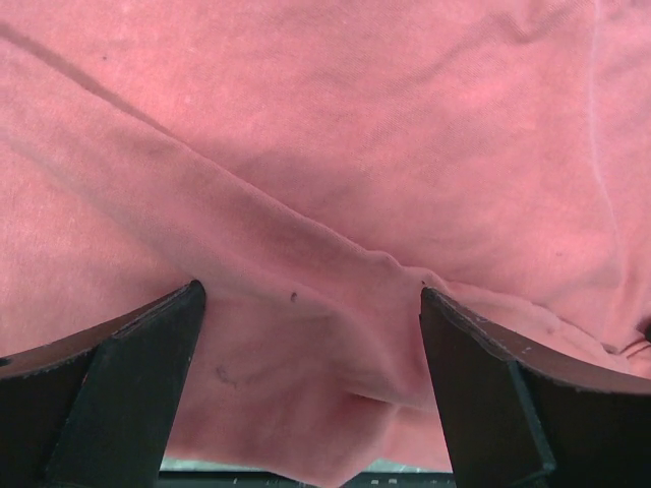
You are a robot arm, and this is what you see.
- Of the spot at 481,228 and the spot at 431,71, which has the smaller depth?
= spot at 431,71
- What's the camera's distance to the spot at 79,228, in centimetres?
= 13.5
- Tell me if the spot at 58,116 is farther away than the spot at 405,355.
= No.
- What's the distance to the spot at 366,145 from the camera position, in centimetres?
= 15.4
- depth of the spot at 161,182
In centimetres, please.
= 13.6
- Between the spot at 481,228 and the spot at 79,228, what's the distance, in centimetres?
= 16.2
